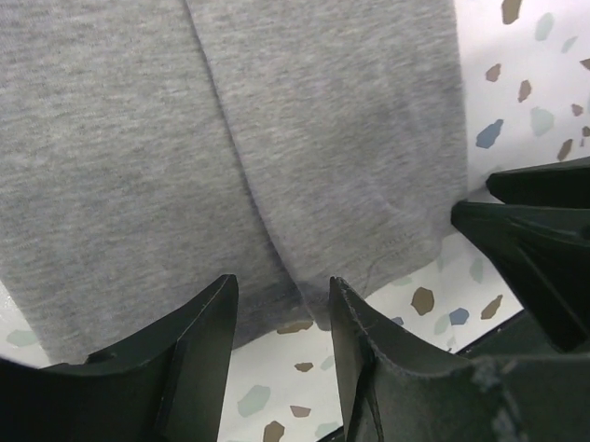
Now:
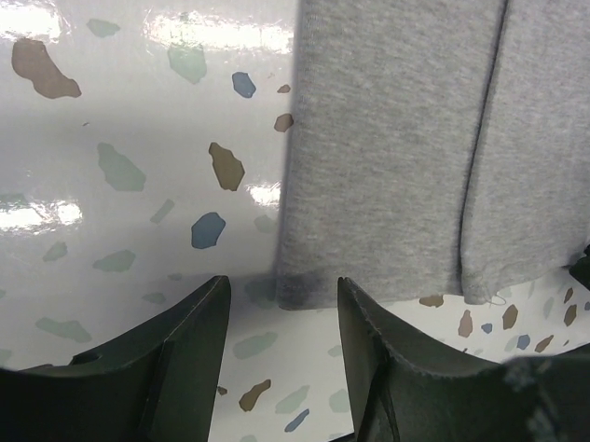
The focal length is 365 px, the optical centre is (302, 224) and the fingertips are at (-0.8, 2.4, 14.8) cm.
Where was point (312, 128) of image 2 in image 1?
out of view
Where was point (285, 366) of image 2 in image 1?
out of view
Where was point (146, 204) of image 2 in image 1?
out of view
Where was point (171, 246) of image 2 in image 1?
out of view
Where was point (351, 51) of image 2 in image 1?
out of view
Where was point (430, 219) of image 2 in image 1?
[225, 257]
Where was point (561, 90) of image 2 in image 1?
[344, 38]
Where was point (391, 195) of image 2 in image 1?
[154, 254]
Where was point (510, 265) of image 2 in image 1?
[380, 258]
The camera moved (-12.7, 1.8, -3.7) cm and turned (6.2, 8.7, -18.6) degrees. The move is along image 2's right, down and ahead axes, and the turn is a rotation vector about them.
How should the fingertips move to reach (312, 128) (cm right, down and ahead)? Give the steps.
Match in image 1: out of view, so can't triangulate
Depth by eye ~ 14.6 cm
Right of the camera = (x - centre x) * depth / focal length = (312 - 302) * 14.6 / 365 = 0.4 cm
Down from the camera = (y - centre y) * depth / focal length = (128 - 224) * 14.6 / 365 = -3.8 cm
Offset = (right, down, depth) - fingertips = (0.4, -3.8, 14.6) - (-0.8, 2.4, 14.8) = (1.2, -6.2, -0.2) cm
If I closed now, would that point be between the fingertips? no
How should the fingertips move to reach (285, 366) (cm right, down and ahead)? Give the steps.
Match in image 1: out of view, so can't triangulate
Depth by eye ~ 17.7 cm
Right of the camera = (x - centre x) * depth / focal length = (285 - 302) * 17.7 / 365 = -0.8 cm
Down from the camera = (y - centre y) * depth / focal length = (366 - 224) * 17.7 / 365 = 6.9 cm
Offset = (right, down, depth) - fingertips = (-0.8, 6.9, 17.7) - (-0.8, 2.4, 14.8) = (0.0, 4.5, 2.9) cm
If I closed now, would that point be between the fingertips? no
